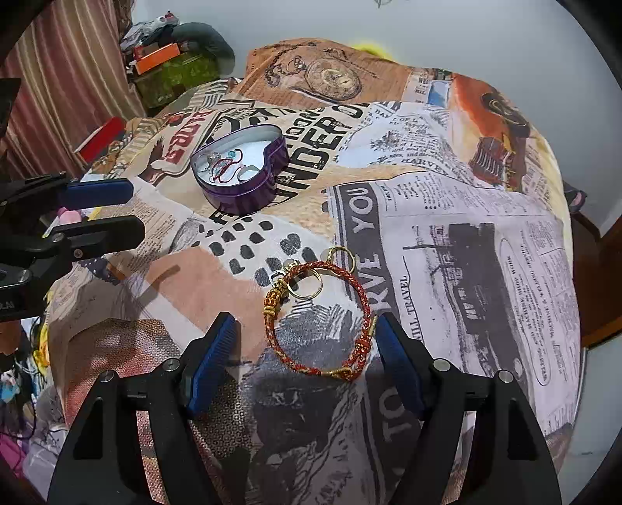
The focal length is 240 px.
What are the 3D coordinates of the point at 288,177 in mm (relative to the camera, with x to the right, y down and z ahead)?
(-15, -79, 229)

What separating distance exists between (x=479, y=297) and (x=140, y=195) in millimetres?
341

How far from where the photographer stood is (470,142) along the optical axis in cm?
27.1

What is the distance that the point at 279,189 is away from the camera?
0.221 metres

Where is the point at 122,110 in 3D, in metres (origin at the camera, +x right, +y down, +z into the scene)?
(-1.260, -1.021, 1.075)

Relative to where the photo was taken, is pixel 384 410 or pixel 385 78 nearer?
pixel 384 410

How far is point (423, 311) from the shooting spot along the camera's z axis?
12.2 centimetres

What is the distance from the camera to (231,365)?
104mm

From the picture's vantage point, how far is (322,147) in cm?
24.2

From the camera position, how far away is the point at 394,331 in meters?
0.094

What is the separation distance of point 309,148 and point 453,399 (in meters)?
0.254

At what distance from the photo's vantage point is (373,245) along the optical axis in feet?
0.488

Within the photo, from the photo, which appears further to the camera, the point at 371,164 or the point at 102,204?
the point at 371,164

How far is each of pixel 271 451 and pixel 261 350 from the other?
5.0 cm

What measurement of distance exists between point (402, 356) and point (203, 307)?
0.102 m

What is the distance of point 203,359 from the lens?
0.254ft

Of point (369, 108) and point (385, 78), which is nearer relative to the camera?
point (369, 108)

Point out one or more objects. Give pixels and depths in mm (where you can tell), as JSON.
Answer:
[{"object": "striped curtain", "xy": [58, 89]}, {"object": "bed", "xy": [447, 241], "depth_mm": 153}, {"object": "heart-shaped purple tin", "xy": [249, 194], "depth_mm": 192}, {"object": "red-and-gold braided bracelet", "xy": [280, 338]}]
